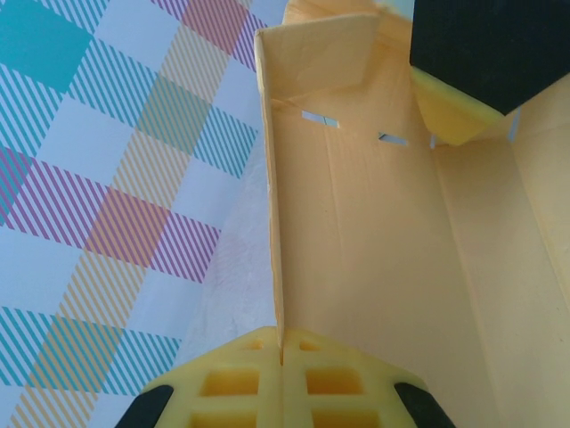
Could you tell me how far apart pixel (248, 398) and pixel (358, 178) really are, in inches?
About 4 inches.
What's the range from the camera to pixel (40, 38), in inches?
About 17 inches.
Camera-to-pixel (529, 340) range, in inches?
About 5 inches.
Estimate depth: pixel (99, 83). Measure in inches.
About 18 inches.
